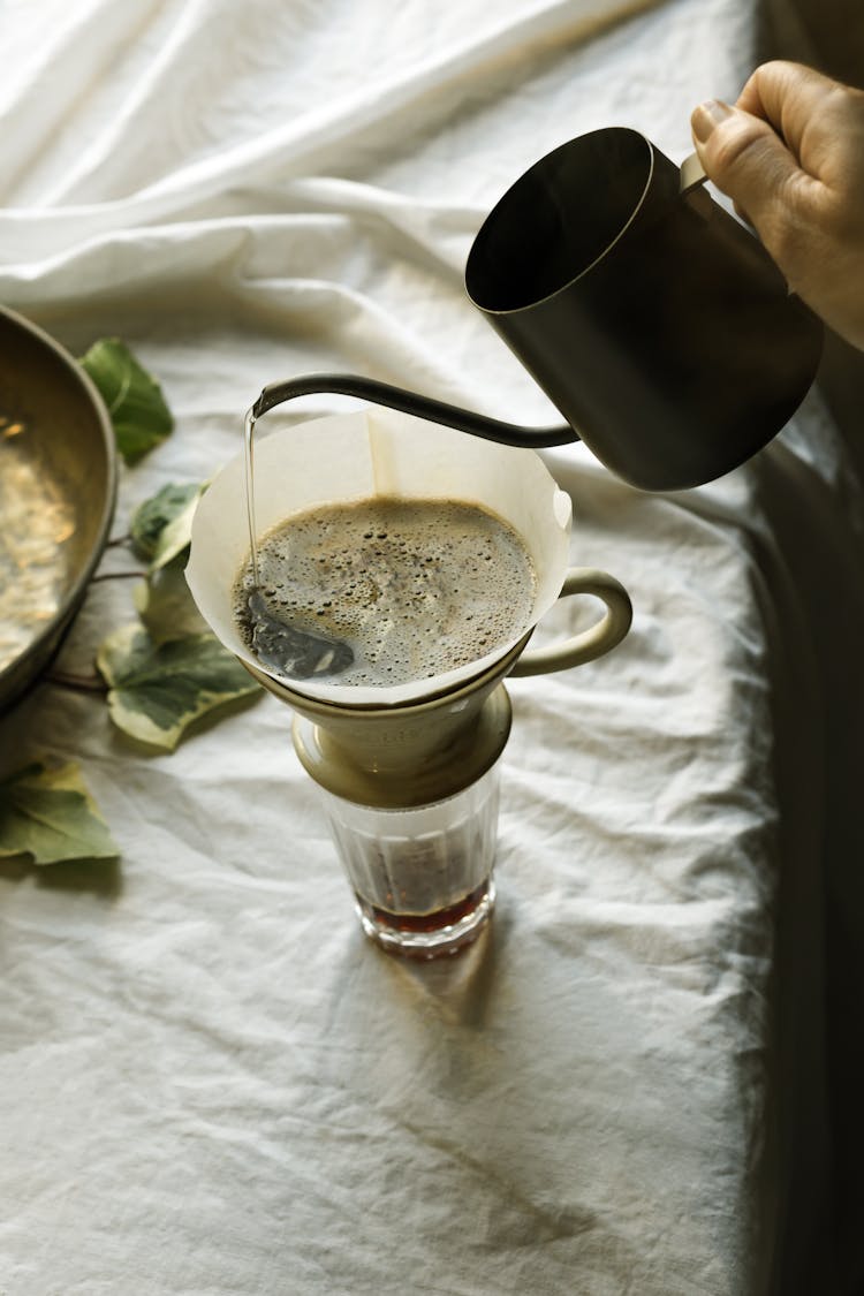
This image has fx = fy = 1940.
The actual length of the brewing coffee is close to 10.5 centimeters.
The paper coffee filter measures 13.1 centimeters across.
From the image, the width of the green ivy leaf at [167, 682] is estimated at 6.5 centimeters.
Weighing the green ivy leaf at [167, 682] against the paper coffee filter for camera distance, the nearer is the paper coffee filter.
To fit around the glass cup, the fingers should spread 7.0 centimeters.
